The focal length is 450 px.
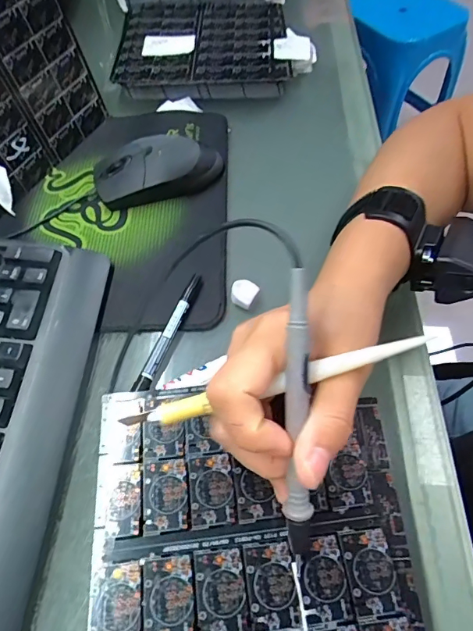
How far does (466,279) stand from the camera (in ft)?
0.913

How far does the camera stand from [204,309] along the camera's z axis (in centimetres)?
34.6

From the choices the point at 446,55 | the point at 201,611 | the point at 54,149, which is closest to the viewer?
the point at 201,611

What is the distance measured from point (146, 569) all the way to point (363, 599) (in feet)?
0.337

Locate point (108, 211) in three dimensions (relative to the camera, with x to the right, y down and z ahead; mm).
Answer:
(-112, -92, 394)

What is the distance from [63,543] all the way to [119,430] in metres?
0.078

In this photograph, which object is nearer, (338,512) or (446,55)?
(338,512)

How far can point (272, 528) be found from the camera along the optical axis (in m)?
0.227

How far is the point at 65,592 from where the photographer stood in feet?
0.826

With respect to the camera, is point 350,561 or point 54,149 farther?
point 54,149

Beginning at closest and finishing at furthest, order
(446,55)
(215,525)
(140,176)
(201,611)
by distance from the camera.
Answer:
(201,611) < (215,525) < (140,176) < (446,55)

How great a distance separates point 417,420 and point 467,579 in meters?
0.093

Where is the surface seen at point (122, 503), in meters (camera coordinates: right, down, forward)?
(-0.059, 0.097, 0.231)

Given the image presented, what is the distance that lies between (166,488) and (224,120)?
36.9 cm

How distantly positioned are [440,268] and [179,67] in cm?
35.3

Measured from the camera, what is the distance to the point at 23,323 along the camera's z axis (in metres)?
0.305

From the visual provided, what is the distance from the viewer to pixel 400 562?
0.726 feet

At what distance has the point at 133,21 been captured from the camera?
1.727 feet

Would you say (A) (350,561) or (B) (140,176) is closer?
(A) (350,561)

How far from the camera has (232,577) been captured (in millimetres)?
214

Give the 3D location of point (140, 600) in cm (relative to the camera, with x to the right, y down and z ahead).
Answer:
(-4.4, 13.1, 20.6)

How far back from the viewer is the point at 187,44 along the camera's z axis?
0.497 metres

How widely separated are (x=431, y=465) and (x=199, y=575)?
0.538 ft
